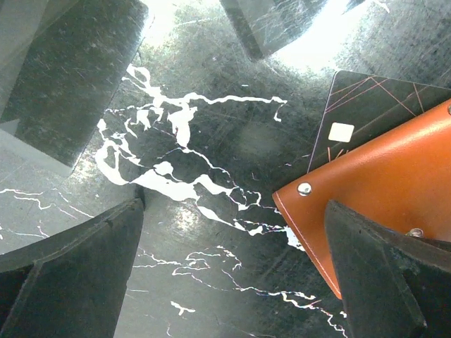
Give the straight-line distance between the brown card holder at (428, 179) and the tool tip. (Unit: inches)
3.6 inches.
